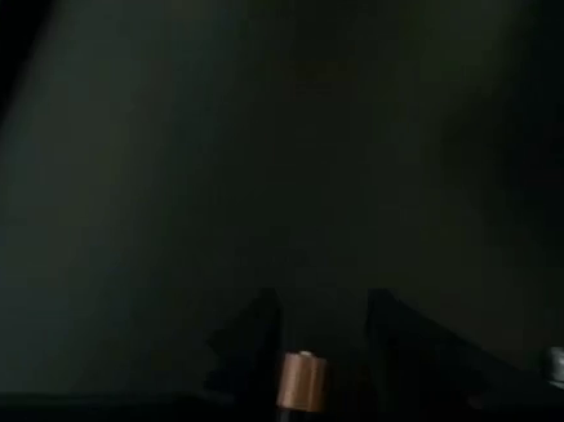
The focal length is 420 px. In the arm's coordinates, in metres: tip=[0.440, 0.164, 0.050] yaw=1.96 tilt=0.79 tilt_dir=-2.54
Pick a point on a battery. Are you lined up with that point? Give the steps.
Battery: pixel (301, 383)
Spot straight below the gripper: (330, 333)
Gap right in the picture ≈ -0.009 m
Gap up in the picture ≈ -0.017 m
Picture right, in the arm's axes = (cos(yaw), sin(yaw)) = (cos(1.96), sin(1.96)) = (-0.379, 0.925)
Picture up, in the arm's axes = (-sin(yaw), cos(yaw)) = (-0.925, -0.379)
Move = gap right × picture right + gap up × picture up = -0.009 × (-0.379, 0.925) + (-0.017) × (-0.925, -0.379) = (0.019, -0.002) m
Goal = tip + move = (0.440, 0.164) + (0.019, -0.002) = (0.459, 0.162) m
Length of the move = √(0.019² + (-0.002)²) = 0.019 m
Lined up (within 0.02 m)? 0.019 < 0.02, so yes
